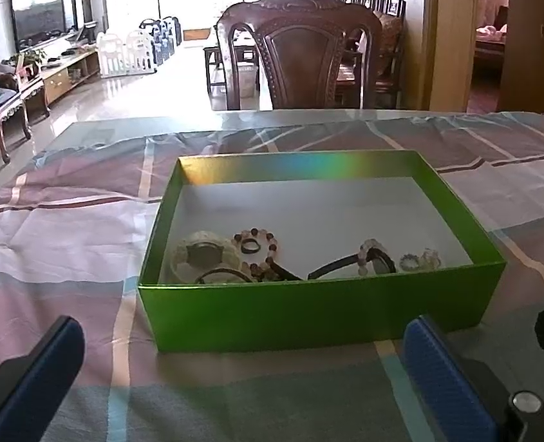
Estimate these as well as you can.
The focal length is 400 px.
farther target (the point at (x=521, y=61), the point at (x=235, y=9)): The point at (x=521, y=61).
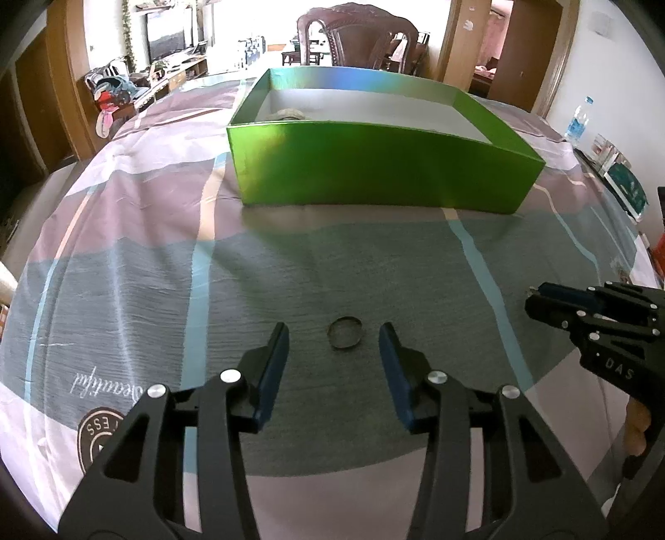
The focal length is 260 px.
farther target (the point at (x=539, y=258), the point at (x=502, y=85)): The point at (x=502, y=85).
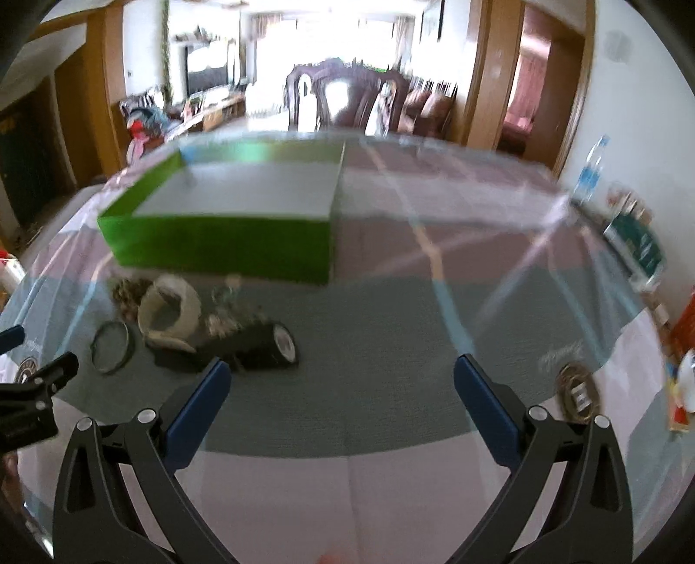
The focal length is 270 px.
farther target (the point at (x=230, y=401), the point at (x=232, y=175)): The point at (x=232, y=175).
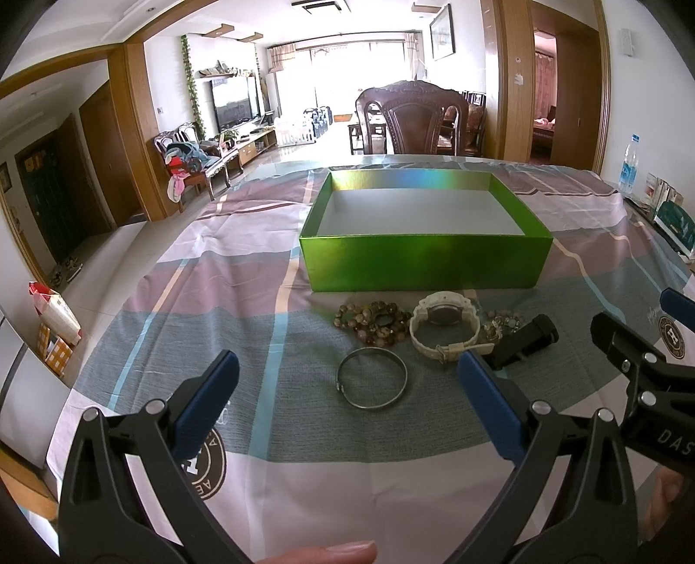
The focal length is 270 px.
farther target (the point at (x=483, y=408), the point at (x=147, y=119)): The point at (x=147, y=119).
